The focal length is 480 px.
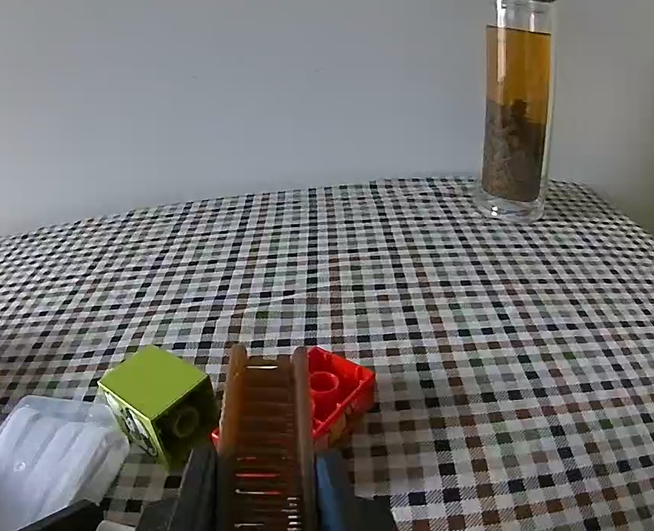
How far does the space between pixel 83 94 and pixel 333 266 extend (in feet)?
0.922

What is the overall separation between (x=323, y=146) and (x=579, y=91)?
275 mm

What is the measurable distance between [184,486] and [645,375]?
9.30 inches

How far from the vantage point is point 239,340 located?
0.799 feet

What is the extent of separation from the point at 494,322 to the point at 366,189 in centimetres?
21.1

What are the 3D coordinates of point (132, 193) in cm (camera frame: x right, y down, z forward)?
(-18.4, -7.3, 42.5)

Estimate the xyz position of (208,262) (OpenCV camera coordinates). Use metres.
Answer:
(-0.082, -0.003, 0.323)

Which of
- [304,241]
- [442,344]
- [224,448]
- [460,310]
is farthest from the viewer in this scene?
[304,241]

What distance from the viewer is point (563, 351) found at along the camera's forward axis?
0.229 metres

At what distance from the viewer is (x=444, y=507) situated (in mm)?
154

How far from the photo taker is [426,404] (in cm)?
20.1

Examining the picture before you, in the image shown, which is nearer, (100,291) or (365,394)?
(365,394)

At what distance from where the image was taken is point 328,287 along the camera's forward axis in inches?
11.28

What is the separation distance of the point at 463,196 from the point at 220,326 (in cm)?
26.3

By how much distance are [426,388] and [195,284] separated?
0.541 ft

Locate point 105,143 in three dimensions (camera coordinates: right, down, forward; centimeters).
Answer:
(-20.1, -12.1, 39.8)

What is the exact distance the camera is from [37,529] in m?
0.104

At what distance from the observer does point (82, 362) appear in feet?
0.755

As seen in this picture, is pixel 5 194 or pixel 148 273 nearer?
pixel 148 273

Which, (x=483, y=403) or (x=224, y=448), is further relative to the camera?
(x=483, y=403)

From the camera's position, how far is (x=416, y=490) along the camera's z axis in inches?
6.36

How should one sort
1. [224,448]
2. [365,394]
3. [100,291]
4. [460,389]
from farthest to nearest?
[100,291]
[460,389]
[365,394]
[224,448]

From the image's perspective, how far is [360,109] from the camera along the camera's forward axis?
0.414 metres
